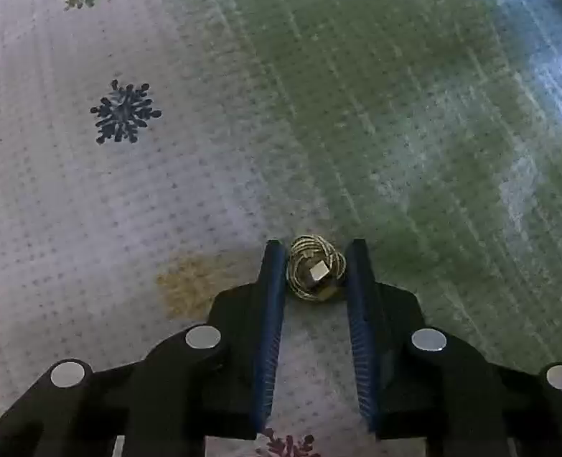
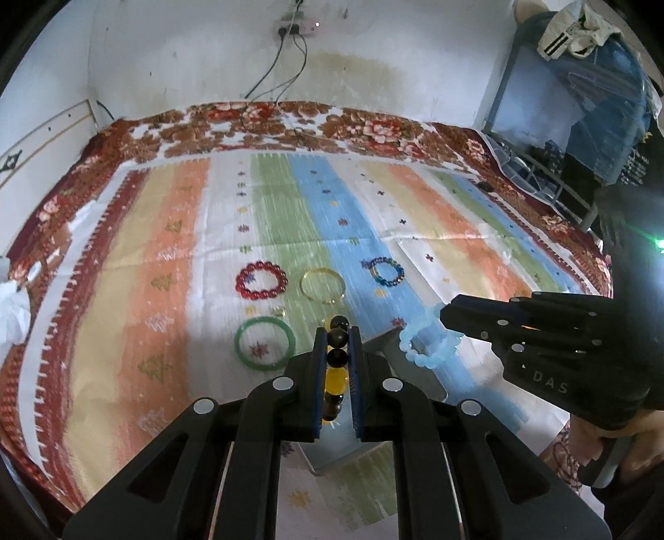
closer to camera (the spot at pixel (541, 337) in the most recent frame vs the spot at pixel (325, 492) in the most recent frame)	spot at pixel (541, 337) in the most recent frame
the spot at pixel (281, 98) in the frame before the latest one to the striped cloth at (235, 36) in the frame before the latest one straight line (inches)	1.1
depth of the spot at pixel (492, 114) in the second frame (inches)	43.4
